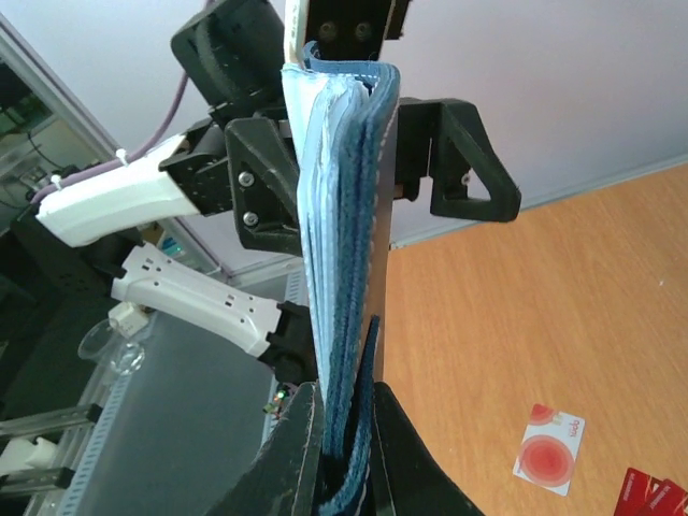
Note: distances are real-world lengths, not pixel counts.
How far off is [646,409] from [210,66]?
52.7 centimetres

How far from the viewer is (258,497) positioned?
5.2 centimetres

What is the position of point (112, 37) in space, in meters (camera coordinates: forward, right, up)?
(0.592, -0.324, 0.309)

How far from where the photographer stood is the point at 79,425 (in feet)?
2.575

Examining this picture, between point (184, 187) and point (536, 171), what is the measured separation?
24.24 inches

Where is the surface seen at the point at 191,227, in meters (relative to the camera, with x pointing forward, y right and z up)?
(0.843, -0.297, 0.055)

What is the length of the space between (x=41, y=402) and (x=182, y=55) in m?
2.740

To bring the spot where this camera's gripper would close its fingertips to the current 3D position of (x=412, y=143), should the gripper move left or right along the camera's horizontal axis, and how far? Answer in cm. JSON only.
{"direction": "right", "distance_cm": 4.1}

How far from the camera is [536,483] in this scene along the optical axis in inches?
17.32

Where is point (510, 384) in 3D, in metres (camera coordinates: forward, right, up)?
(0.523, 0.210, -0.161)

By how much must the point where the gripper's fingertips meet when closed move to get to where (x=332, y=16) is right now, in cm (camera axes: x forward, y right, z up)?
(9.5, -0.4, 14.2)

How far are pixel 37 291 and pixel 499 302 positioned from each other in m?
3.703

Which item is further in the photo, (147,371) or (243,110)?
(147,371)

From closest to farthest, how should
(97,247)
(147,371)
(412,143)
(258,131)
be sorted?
(258,131)
(412,143)
(97,247)
(147,371)

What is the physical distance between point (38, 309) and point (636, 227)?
3719 mm

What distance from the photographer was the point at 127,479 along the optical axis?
664 mm

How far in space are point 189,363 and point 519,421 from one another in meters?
0.575

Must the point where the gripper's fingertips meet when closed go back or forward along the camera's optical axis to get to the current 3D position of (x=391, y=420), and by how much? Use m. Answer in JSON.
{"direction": "back", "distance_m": 0.023}

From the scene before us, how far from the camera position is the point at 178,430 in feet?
2.259

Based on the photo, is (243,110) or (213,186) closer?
(243,110)

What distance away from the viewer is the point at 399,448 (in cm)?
6.3

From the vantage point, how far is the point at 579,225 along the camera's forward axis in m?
0.638

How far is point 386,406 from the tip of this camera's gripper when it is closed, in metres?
0.021

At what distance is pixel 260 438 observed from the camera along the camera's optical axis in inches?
24.24

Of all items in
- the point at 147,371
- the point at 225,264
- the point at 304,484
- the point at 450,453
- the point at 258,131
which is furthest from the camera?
the point at 225,264

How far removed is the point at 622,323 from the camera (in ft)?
1.688

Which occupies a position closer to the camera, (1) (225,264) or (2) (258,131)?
(2) (258,131)
